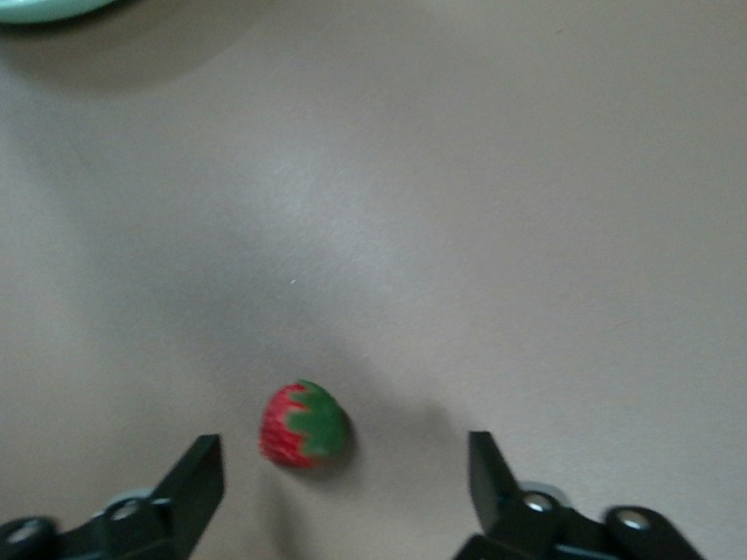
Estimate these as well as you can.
Estimate the sideways and vertical offset of the strawberry at (x=305, y=422) from the gripper's line of sight. Answer in a sentence. Answer: Adjust 1.5 centimetres left and 1.0 centimetres up.
Need depth of the strawberry at (x=305, y=422) from the camera. Tell me briefly. Answer: Around 16.0 centimetres.
